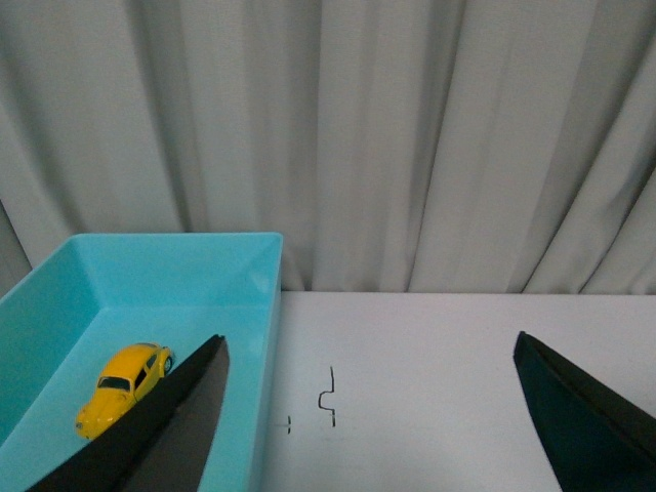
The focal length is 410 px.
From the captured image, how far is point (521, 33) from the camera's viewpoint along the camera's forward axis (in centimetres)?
36.2

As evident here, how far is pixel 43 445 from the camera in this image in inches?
13.80

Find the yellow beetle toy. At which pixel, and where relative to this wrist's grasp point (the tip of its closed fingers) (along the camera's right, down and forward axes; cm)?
(123, 388), offset (-18.8, 9.9, 25.5)

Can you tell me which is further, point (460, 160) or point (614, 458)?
point (460, 160)

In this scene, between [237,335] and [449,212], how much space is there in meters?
0.282

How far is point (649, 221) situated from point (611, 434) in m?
0.522

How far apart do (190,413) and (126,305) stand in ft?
1.584

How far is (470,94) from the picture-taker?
1.289ft

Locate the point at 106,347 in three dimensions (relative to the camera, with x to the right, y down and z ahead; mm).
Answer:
(-245, 106, 449)

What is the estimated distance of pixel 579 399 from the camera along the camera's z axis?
0.077m

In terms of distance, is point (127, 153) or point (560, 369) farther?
point (127, 153)

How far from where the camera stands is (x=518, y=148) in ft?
1.389

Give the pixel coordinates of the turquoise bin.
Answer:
(262,308)

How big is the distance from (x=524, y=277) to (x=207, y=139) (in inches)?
17.10

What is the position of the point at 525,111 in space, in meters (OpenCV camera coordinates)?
(0.195, -0.139, 0.402)

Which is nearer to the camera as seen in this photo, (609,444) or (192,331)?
(609,444)

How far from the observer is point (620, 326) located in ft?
1.650

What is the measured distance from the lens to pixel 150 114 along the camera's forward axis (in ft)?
1.315

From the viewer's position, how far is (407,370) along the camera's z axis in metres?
0.437
